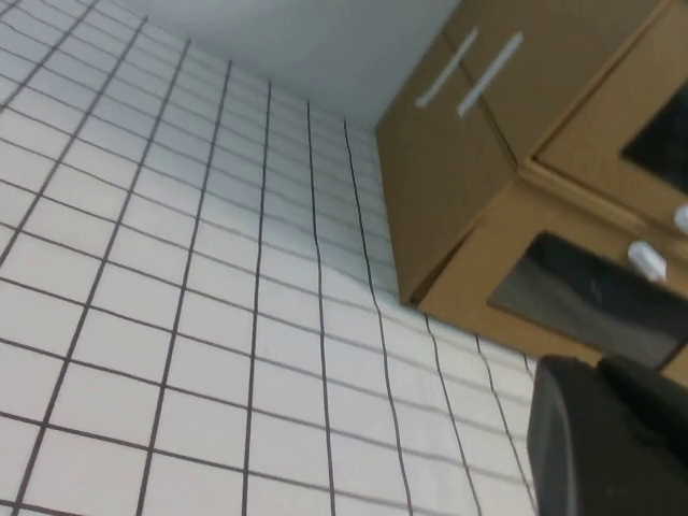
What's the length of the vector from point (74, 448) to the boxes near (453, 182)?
35.1 cm
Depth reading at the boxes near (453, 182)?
53.1 cm
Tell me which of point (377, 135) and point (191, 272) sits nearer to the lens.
Point (191, 272)
